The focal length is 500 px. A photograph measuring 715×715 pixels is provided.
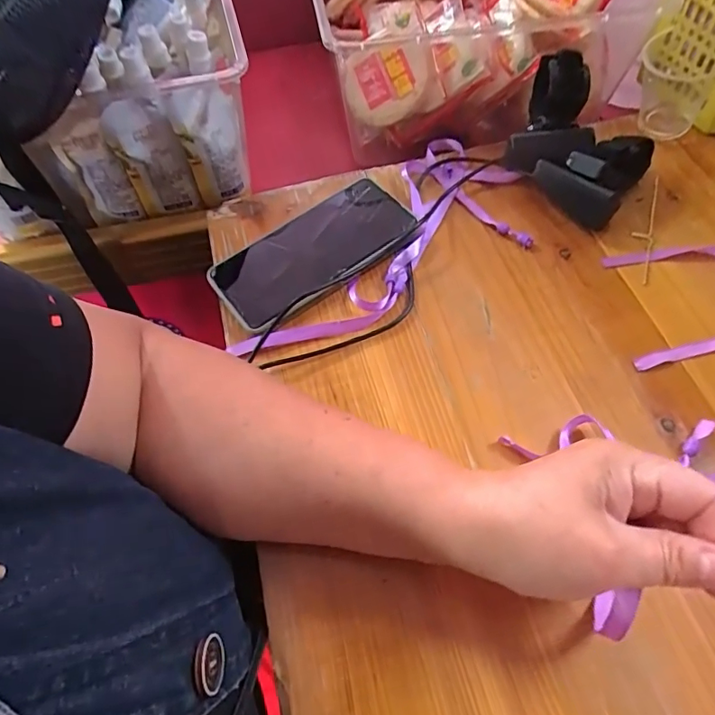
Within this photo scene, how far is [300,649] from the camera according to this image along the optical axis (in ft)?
0.903

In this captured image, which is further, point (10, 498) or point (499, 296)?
point (499, 296)

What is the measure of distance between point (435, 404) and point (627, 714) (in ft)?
0.621

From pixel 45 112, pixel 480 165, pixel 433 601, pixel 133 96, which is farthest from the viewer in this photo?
pixel 480 165

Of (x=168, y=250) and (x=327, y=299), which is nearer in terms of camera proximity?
(x=327, y=299)

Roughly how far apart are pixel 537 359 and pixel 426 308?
88mm

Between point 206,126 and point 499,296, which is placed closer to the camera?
point 499,296

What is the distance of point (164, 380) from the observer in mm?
286

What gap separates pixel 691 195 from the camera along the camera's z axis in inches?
17.18

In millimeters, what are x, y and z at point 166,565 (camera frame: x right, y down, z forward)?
(-84, 91, 222)

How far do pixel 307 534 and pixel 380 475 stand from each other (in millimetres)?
64

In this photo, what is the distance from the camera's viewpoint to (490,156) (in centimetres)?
45.2

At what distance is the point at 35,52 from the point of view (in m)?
0.336

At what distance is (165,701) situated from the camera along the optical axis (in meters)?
0.190

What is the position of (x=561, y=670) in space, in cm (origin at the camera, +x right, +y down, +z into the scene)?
(10.6, 16.3, 26.5)

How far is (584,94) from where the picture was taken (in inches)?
16.49

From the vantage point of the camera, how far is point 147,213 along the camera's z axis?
469mm

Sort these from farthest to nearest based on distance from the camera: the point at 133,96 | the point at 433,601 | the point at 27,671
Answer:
the point at 133,96 → the point at 433,601 → the point at 27,671

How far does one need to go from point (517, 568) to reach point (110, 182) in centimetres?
43.5

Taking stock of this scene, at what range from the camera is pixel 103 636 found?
177mm

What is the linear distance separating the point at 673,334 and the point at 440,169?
0.231 meters

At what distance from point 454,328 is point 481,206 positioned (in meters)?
0.141

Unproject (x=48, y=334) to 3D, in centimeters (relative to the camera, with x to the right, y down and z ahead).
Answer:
(-13.9, -1.0, 22.6)
